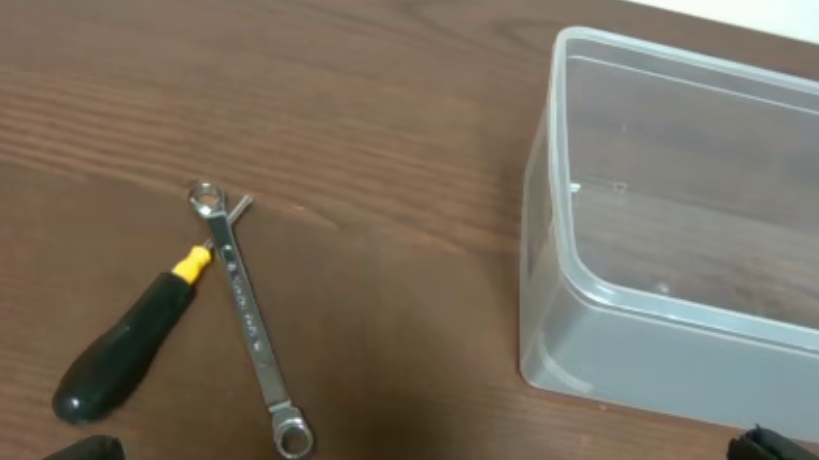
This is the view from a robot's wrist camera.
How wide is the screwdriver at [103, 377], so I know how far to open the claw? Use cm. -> 2 cm
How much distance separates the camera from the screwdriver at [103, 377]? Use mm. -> 264 mm
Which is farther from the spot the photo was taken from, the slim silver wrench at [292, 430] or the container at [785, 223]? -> The container
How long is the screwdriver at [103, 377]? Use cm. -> 9 cm
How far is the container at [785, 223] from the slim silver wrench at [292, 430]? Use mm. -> 343 mm
